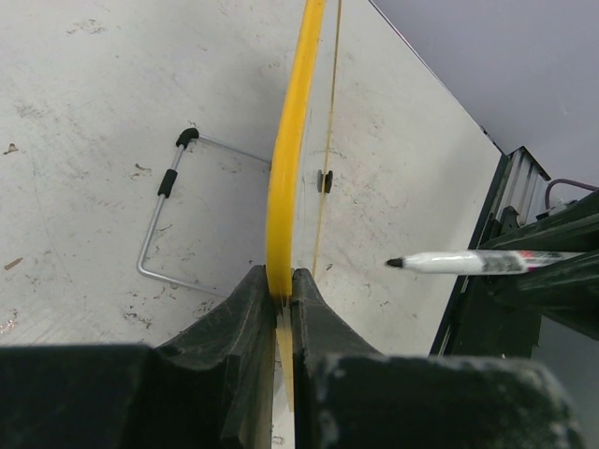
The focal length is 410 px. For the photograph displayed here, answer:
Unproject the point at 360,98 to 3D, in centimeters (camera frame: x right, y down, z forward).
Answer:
(8.8, -18.2, 58.9)

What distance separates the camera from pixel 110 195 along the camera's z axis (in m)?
0.331

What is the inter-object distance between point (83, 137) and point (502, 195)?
646 mm

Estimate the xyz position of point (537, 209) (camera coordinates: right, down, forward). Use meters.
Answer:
(0.446, -0.029, 0.758)

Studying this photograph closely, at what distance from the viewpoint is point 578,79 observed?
710 millimetres

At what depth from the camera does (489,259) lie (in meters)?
0.161

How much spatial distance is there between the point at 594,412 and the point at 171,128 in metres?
0.702

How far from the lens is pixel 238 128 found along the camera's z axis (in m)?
0.436

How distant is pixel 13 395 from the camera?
0.032 metres

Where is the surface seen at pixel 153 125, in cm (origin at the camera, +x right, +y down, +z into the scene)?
(-13.8, -9.3, 38.0)

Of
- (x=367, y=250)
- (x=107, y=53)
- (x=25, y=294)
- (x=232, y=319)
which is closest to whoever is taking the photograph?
(x=232, y=319)

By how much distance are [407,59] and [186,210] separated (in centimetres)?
54.2

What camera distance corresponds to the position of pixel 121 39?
399 mm

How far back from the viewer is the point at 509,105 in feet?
2.595

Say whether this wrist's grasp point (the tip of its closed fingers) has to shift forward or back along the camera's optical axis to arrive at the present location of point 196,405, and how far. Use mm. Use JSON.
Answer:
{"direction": "back", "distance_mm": 100}

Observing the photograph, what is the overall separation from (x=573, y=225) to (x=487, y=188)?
559 mm

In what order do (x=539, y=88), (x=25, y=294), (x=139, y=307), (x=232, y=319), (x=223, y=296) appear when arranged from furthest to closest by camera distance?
(x=539, y=88) → (x=223, y=296) → (x=139, y=307) → (x=25, y=294) → (x=232, y=319)

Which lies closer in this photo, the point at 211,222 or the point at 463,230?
the point at 211,222

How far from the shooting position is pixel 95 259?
0.305 meters

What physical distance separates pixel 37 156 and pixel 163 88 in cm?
14.1

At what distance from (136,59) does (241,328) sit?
1.290 ft

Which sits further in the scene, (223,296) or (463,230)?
(463,230)

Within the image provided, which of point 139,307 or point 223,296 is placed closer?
point 139,307

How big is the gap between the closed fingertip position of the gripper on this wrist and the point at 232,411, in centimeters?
9.2

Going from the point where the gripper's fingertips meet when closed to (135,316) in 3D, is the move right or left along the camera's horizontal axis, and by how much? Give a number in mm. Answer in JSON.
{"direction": "left", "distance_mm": 118}

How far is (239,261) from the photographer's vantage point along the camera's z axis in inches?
14.64

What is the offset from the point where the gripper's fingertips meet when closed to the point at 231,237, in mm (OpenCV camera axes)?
(-57, -7, 229)
